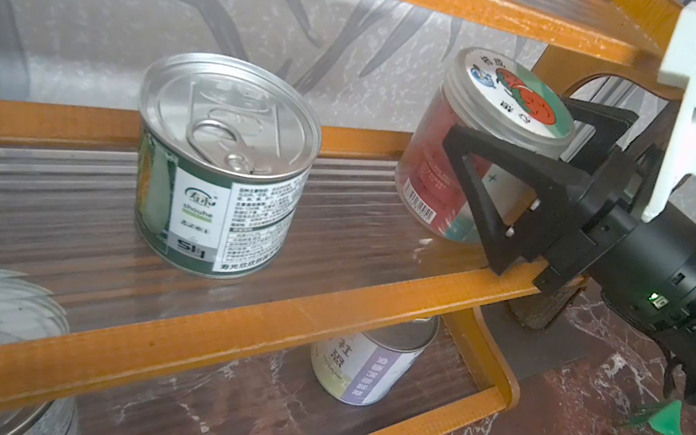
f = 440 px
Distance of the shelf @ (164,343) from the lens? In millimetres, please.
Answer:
Seen from the camera, the shelf @ (164,343) lies at a depth of 177 mm.
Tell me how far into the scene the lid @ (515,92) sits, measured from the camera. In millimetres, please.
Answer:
In camera coordinates, the lid @ (515,92) has a depth of 265 mm.
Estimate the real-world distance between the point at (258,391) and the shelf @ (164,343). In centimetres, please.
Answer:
The straight-line distance between the point at (258,391) and the shelf @ (164,343) is 17.9 cm.
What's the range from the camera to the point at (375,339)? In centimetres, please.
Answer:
The point at (375,339) is at a depth of 28.8 cm.
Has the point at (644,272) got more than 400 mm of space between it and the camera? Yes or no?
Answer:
no
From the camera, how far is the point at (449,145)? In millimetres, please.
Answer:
The camera sees the point at (449,145) at a depth of 254 mm.
